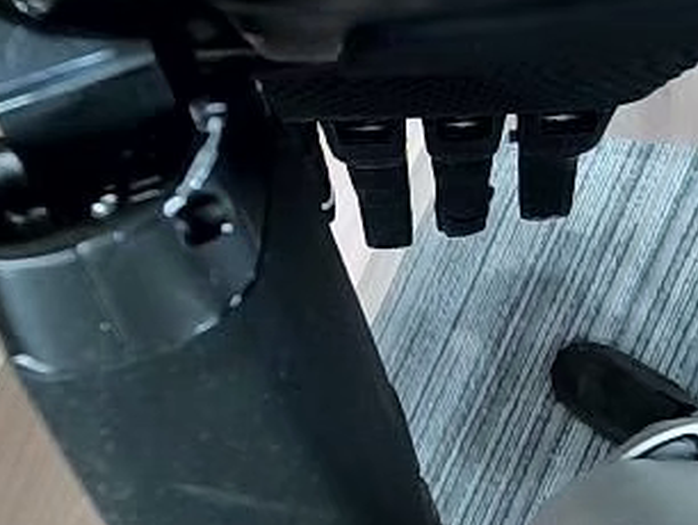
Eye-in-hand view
[INFO] pixel x=621, y=366 distance to camera: 54.6 centimeters
[INFO] Distance (pixel x=404, y=295, pixel x=318, y=227): 59.6 centimeters
[INFO] closer to viewer pixel x=140, y=332 vs pixel x=395, y=425: pixel x=140, y=332
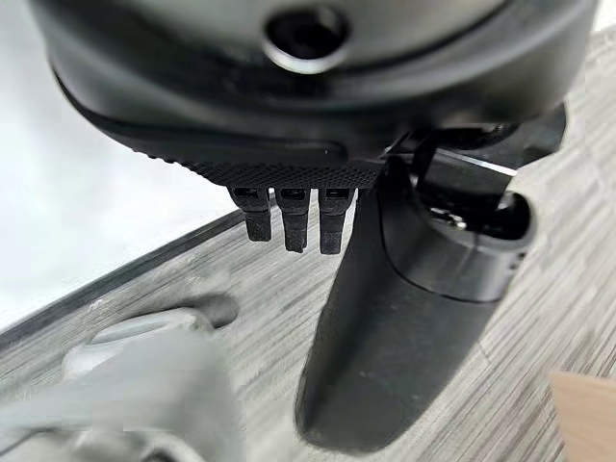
[INFO] pixel x=565, y=253 distance to camera: 96.1 centimeters
[INFO] Distance (pixel x=565, y=253, pixel x=460, y=69): 120.3 centimeters
[INFO] closer to viewer pixel x=268, y=350 vs pixel x=460, y=69: pixel x=460, y=69
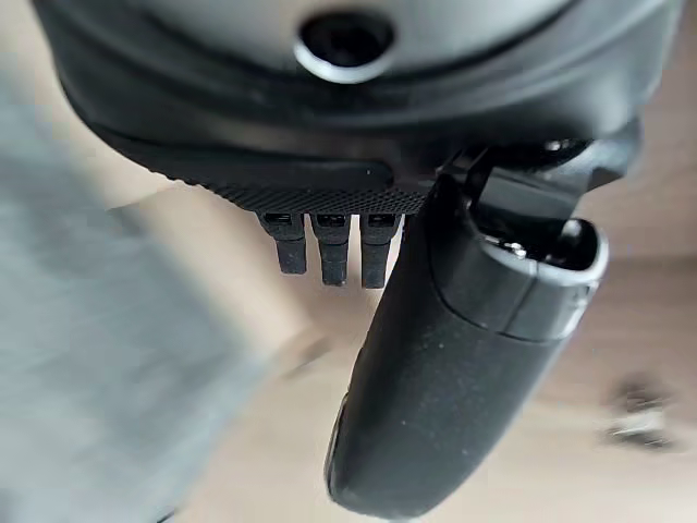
[INFO] pixel x=426, y=412 distance to camera: 6.4 centimeters
[INFO] Distance (pixel x=496, y=390, pixel x=38, y=299): 64.0 centimeters
[INFO] closer to viewer pixel x=85, y=441 vs pixel x=496, y=390: pixel x=496, y=390
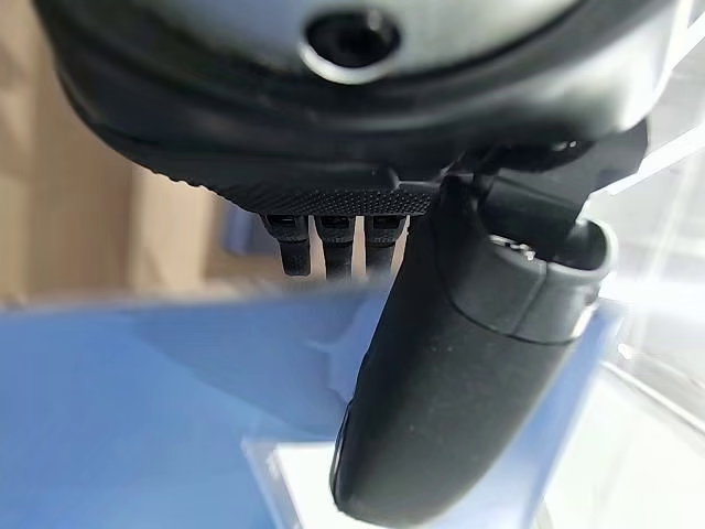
[INFO] pixel x=335, y=104 distance to camera: 4.4 centimeters
[INFO] Distance (pixel x=335, y=104, pixel x=514, y=289): 3.9 centimeters
[INFO] closer to viewer pixel x=281, y=392 vs pixel x=613, y=57: pixel x=613, y=57
